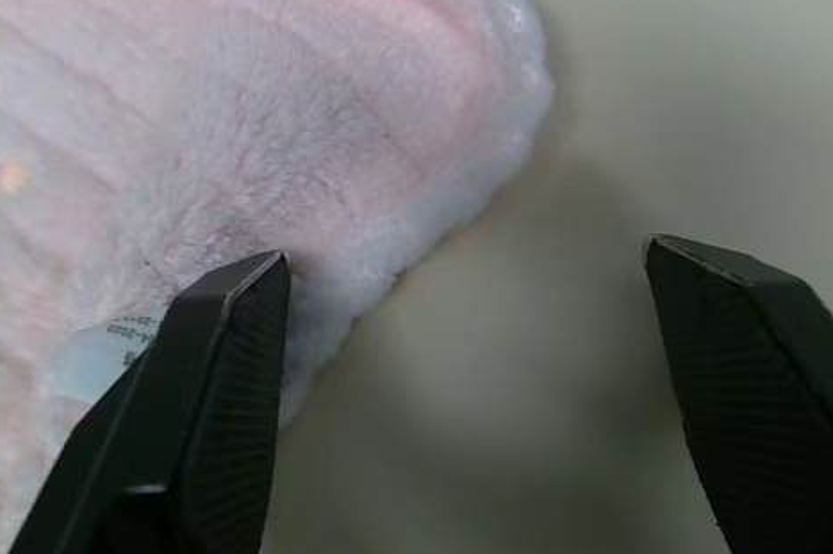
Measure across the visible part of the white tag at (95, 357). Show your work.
True size ≈ 1.3 cm
Edges: (61, 396), (133, 315)
Size in the image = sqrt((133 - 61)^2 + (396 - 315)^2) = 108 px
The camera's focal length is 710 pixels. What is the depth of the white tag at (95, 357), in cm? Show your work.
Distance = focal length * true size / size in the image = 710 * 1.3 / 108 = 8.5 cm
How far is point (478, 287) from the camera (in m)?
0.103
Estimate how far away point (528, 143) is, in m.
0.105
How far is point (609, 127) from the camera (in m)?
0.106
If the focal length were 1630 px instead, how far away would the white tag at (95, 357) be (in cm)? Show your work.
Distance = focal length * true size / size in the image = 1630 * 1.3 / 108 = 19.6 cm
